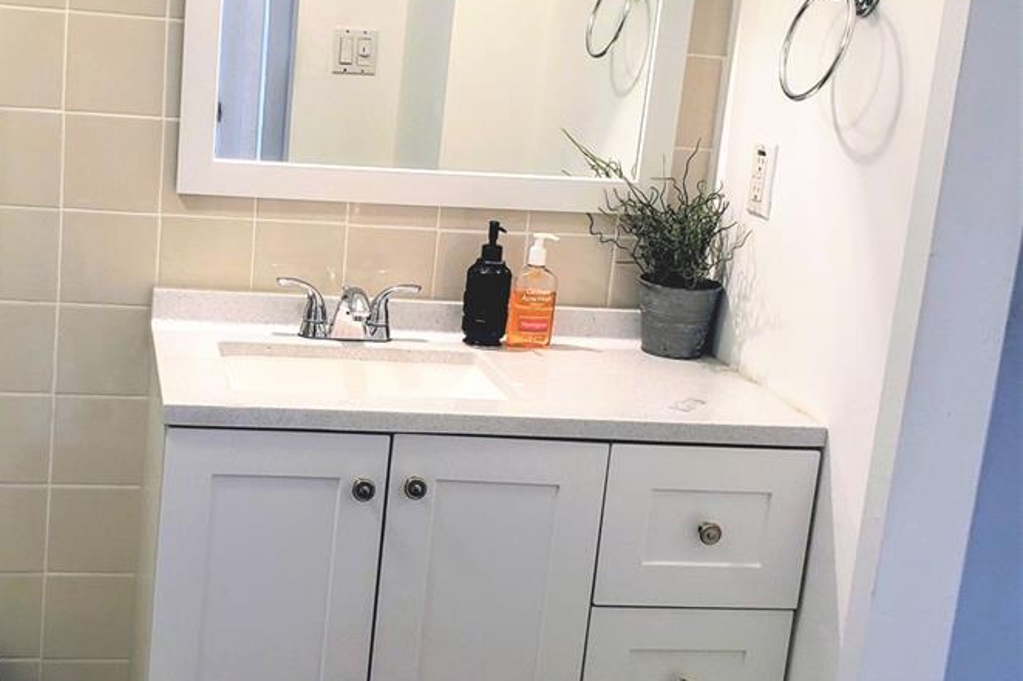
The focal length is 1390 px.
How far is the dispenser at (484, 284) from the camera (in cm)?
224.1
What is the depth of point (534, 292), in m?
2.212
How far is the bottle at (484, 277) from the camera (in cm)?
224.1
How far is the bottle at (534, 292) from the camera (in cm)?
223.4
